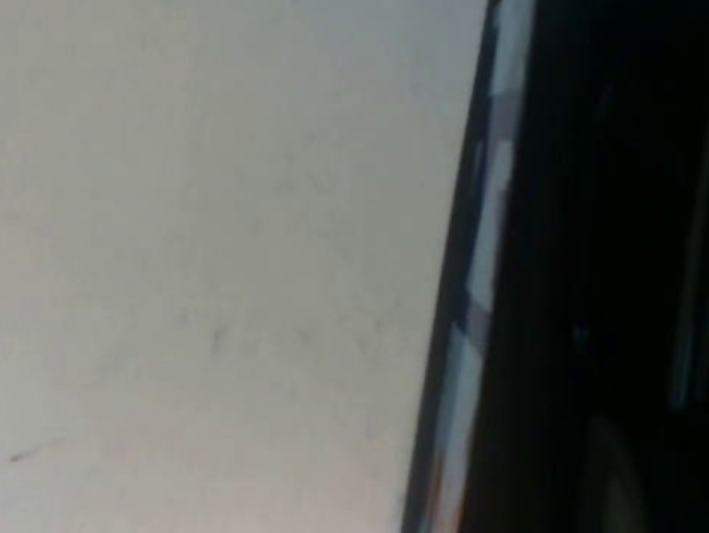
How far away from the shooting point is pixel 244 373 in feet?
0.55

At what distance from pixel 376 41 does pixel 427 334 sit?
2.10 inches

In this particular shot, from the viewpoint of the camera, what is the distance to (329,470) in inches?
6.74

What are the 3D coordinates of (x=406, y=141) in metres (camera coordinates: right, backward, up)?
(0.009, -0.165, 0.022)

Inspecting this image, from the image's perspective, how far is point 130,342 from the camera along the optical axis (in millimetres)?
167

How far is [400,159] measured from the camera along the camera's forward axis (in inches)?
6.49

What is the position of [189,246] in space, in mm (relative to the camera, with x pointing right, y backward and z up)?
(-30, -165, 4)

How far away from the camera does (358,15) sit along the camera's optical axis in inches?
6.39

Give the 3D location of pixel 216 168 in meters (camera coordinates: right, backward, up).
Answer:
(-0.025, -0.164, 0.018)

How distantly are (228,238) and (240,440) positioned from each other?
0.04 meters

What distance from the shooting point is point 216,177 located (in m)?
0.16

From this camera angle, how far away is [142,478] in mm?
170

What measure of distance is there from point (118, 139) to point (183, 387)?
0.05m

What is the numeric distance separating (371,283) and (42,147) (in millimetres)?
64

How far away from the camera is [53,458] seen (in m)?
0.17

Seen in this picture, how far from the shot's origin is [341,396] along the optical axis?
170mm
